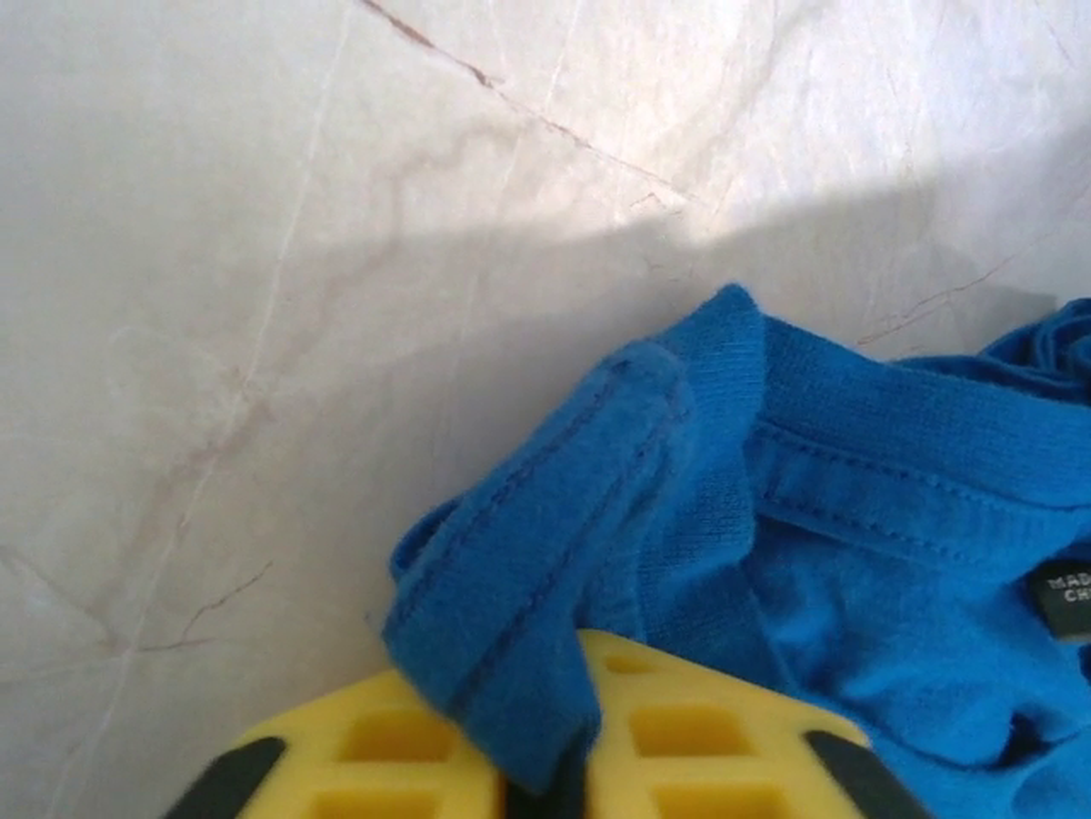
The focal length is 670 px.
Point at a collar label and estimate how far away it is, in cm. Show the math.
Position in the image: (1069, 591)
Edge pixels: (1058, 562), (1058, 637)
Span in pixels = 637 - 562 = 75 px
Physical span ≈ 1.1 cm
Distance = focal length × physical span / span in pixels = 670 × 1.1 / 75 = 9.8 cm
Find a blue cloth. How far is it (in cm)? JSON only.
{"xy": [561, 512], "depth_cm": 6.3}
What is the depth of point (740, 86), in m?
0.092
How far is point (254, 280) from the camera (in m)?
0.065
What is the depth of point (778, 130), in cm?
9.8
